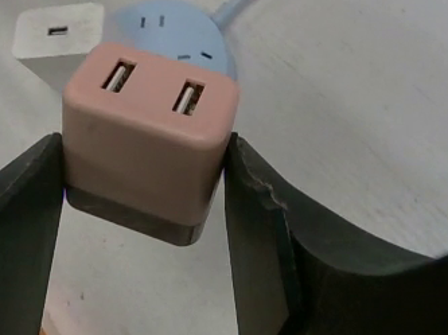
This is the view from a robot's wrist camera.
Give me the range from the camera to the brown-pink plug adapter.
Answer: 11.9 cm
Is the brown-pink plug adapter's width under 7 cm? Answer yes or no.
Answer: yes
